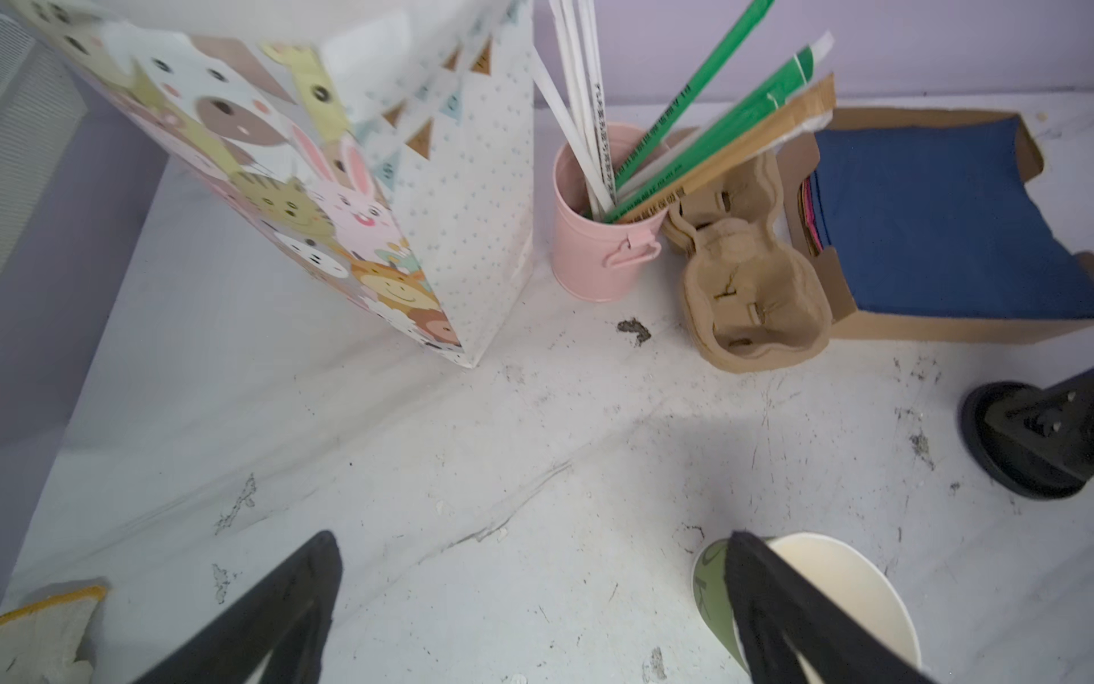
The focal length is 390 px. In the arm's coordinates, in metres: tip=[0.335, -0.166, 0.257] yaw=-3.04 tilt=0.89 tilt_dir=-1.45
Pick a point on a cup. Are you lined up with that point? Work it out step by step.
Cup: pixel (601, 252)
Where the gripper would land, going straight down: (538, 534)
Gap right in the image: about 0.051 m
Gap up in the image: about 0.189 m
Image right, in the arm's axes = (cos(yaw), sin(yaw)) = (cos(-3.04), sin(-3.04)) = (-0.995, -0.101)
Image up, in the arm's axes = (-sin(yaw), cos(yaw)) = (0.101, -0.995)
Move = gap right * image right + gap up * image up = 0.051 * (-0.995, -0.101) + 0.189 * (0.101, -0.995) = (-0.032, -0.193) m
Goal = tip + move = (0.335, -0.166) + (-0.032, -0.193) = (0.303, -0.359) m
Length of the move = sqrt((-0.032)^2 + (-0.193)^2) = 0.196 m
Lined up (within 0.02 m)? 0.196 >= 0.02, so no
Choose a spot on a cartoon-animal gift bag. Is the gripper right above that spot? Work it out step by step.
Cartoon-animal gift bag: pixel (347, 117)
Where the gripper would land, going straight down: (538, 534)
Gap right in the image: about -0.063 m
Gap up in the image: about 0.124 m
Image right, in the arm's axes = (cos(yaw), sin(yaw)) = (cos(-3.04), sin(-3.04)) = (-0.995, -0.101)
Image up, in the arm's axes = (-sin(yaw), cos(yaw)) = (0.101, -0.995)
Move = gap right * image right + gap up * image up = -0.063 * (-0.995, -0.101) + 0.124 * (0.101, -0.995) = (0.075, -0.117) m
Goal = tip + move = (0.335, -0.166) + (0.075, -0.117) = (0.410, -0.283) m
Length of the move = sqrt(0.075^2 + (-0.117)^2) = 0.139 m
Lined up (within 0.02 m)? 0.139 >= 0.02, so no
